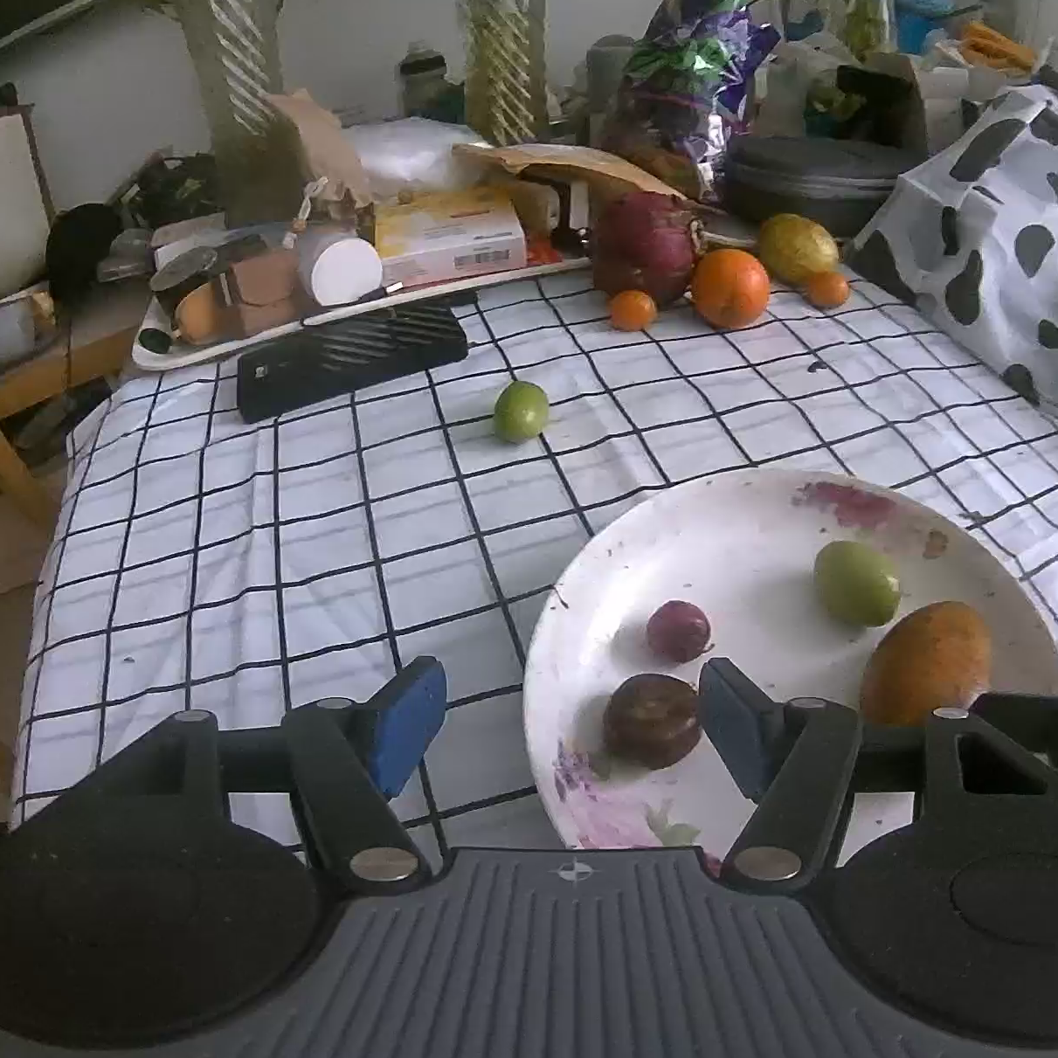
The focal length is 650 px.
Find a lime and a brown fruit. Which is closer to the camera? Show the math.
Lime: pixel (520, 411), depth: about 31.8 cm
Brown fruit: pixel (652, 719), depth: about 19.6 cm
Comparison: 19.6 < 31.8
Closer: brown fruit
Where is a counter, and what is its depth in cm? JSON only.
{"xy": [272, 552], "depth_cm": 28.1}
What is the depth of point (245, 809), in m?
0.196
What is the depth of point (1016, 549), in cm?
27.0
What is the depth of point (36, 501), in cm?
66.4
